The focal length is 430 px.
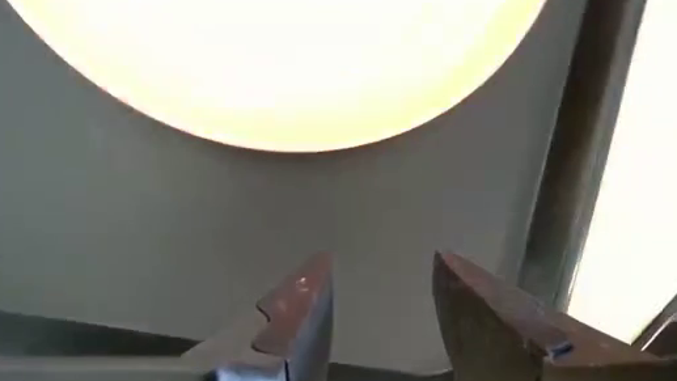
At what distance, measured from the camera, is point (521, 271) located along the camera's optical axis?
0.809 feet

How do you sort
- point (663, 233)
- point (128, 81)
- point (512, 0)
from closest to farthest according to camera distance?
point (128, 81) → point (512, 0) → point (663, 233)

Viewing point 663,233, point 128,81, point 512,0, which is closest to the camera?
point 128,81

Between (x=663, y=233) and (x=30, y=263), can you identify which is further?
(x=663, y=233)

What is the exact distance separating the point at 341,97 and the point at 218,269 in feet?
0.342

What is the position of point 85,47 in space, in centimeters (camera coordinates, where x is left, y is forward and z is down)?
(10.8, 18.3, -6.1)

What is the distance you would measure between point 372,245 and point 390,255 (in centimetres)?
1.2

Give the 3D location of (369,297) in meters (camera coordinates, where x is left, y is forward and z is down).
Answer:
(-0.017, 0.227, 0.058)

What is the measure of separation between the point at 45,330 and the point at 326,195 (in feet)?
0.473

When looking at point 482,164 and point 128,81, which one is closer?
point 128,81

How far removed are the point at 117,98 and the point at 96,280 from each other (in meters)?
0.085

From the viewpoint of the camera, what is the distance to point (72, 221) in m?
0.193

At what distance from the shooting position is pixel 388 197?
0.227 m

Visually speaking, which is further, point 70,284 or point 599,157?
point 599,157

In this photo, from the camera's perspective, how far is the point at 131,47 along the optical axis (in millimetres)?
189

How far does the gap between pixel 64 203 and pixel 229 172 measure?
75mm

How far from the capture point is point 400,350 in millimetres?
232

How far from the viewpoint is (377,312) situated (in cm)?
22.9

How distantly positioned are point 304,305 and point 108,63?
0.164 meters

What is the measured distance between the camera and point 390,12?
21.5cm

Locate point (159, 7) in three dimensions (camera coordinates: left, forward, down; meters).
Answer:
(0.080, 0.191, -0.082)

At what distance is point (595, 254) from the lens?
257 mm

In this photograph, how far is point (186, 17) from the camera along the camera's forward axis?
7.65 inches
